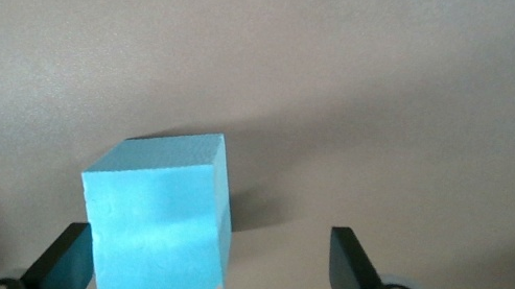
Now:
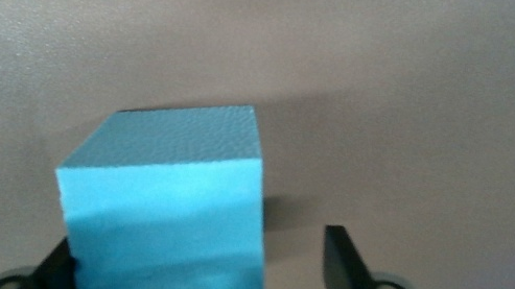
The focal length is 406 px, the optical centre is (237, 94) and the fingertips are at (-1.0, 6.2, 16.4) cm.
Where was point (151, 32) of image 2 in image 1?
[151, 84]
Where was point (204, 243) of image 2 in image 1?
[177, 224]
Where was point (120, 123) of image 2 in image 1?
[126, 146]
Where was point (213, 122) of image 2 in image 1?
[191, 144]
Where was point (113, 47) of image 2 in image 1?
[125, 96]
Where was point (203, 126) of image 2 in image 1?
[183, 147]
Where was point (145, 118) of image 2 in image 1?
[145, 143]
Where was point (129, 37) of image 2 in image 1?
[135, 88]
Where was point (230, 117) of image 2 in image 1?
[203, 141]
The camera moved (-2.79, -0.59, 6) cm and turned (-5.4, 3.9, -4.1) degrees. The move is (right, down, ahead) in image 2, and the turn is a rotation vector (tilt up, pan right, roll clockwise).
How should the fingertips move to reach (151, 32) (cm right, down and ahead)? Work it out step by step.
Same point in image 1: (151, 84)
Lens distortion: small
Corrected for the turn = (151, 84) rotated by (5.4, -3.9, 4.1) degrees = (123, 38)
Disparity in x = 123 − 151 = -28 px
Pixels from centre = 123 − 237 = -114 px
Depth = (focal length × move right − pixels from centre × move ahead) / disparity = (406 × (-2.79) − (-114) × 6) / (-28) = (-1132.74 − (-684)) / (-28) = -448.74 / (-28) = 16.0 cm
Right of the camera = (x − centre x) × depth / focal length = (151 − 237) × 16.0 / 406 = -3.4 cm
Down from the camera = (y − centre y) × depth / focal length = (32 − 94) × 16.0 / 406 = -2.4 cm
From the fingertips = (right, down, depth) − fingertips = (-3.4, -2.4, 16.0) − (-1.0, 6.2, 16.4) = (-2.4, -8.6, -0.4) cm
Between the fingers? no
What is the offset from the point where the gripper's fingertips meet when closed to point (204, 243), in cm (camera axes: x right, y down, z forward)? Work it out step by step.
Same point in image 1: (177, 224)
Lens distortion: small
Corrected for the turn = (177, 224) rotated by (5.4, -3.9, 4.1) degrees = (143, 179)
Disparity in y = 179 − 243 = -64 px
Pixels from centre = 179 − 94 = 85 px
Depth = (focal length × move down − pixels from centre × move ahead) / disparity = (406 × (-0.59) − 85 × 6) / (-64) = (-239.54 − 510) / (-64) = -749.54 / (-64) = 11.7 cm
Right of the camera = (x − centre x) × depth / focal length = (204 − 237) × 11.7 / 406 = -1.0 cm
Down from the camera = (y − centre y) × depth / focal length = (243 − 94) × 11.7 / 406 = 4.3 cm
From the fingertips = (right, down, depth) − fingertips = (-1.0, 4.3, 11.7) − (-1.0, 6.2, 16.4) = (0.0, -1.9, -4.7) cm
Between the fingers? no
